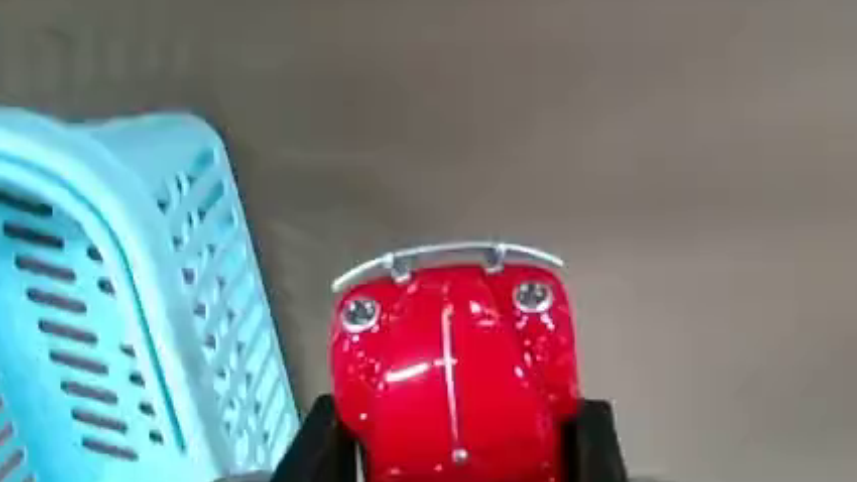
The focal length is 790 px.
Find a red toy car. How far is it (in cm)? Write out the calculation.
Location: (466, 436)
Opposite edges: (361, 449), (563, 449)
Apparent size = 563 - 361 = 202 px
Real size: about 3.4 cm
Depth = focal length * real size / apparent size = 790 * 3.4 / 202 = 13.3 cm
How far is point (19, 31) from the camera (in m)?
0.432
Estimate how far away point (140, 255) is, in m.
0.280
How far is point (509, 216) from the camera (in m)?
0.466
